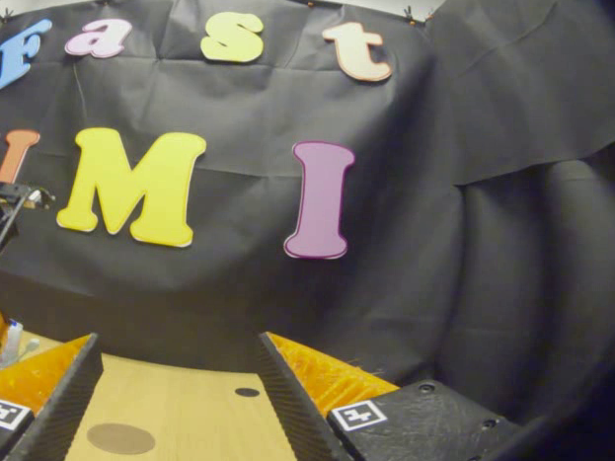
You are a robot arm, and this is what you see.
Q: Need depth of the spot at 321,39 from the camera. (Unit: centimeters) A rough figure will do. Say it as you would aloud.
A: eighty-six centimetres
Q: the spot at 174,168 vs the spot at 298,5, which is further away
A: the spot at 298,5
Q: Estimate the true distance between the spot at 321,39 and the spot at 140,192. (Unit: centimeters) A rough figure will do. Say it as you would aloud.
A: seventy-nine centimetres
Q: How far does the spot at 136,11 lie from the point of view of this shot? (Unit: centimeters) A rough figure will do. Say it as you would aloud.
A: seventy-five centimetres
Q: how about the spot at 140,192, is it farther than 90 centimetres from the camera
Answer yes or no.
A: no
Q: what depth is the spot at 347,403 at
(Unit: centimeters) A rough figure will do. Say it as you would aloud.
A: ten centimetres
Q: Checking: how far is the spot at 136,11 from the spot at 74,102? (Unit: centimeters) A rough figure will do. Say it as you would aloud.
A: fifty centimetres
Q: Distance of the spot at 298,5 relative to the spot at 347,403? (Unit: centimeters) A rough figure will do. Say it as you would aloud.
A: one hundred twenty-six centimetres
